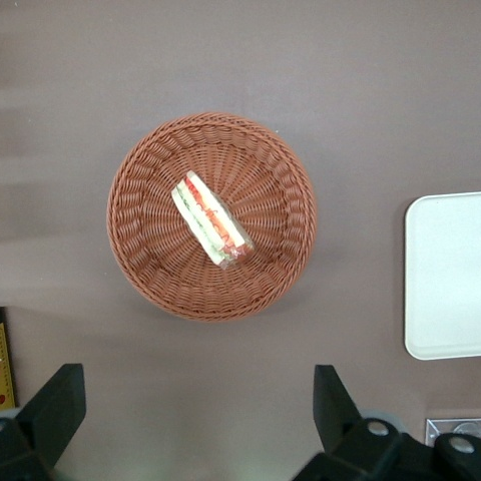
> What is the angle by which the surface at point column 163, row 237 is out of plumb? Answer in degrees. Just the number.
88
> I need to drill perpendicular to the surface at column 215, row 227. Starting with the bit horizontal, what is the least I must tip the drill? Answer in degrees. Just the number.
52
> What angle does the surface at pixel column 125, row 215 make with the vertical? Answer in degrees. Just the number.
32
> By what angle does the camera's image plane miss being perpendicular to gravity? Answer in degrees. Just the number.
10
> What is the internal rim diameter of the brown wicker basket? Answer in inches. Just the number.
10.8
